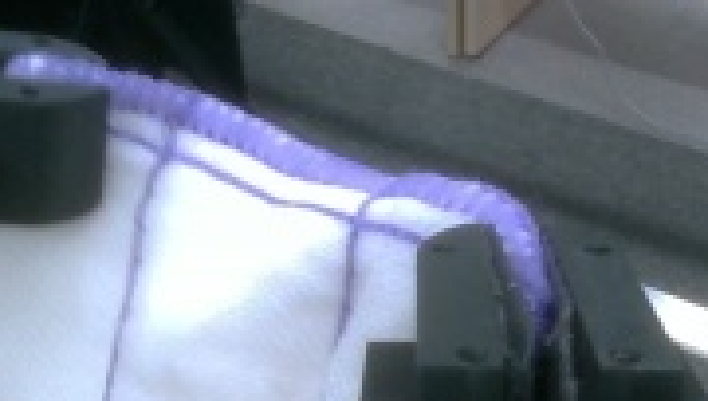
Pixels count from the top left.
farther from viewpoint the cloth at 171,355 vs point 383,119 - Point 383,119.
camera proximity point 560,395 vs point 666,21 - Point 560,395.
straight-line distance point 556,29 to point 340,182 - 1.8 m.
